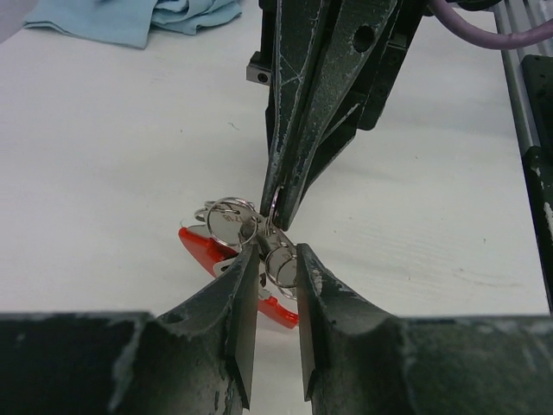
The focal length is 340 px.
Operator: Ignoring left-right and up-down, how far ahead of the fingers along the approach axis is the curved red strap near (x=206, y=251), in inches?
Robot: The axial distance from the jaws to the curved red strap near (x=206, y=251) is 0.7 inches.
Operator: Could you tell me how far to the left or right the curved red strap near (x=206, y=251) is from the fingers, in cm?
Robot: The left/right displacement of the curved red strap near (x=206, y=251) relative to the tool tip is 3.8 centimetres to the left.
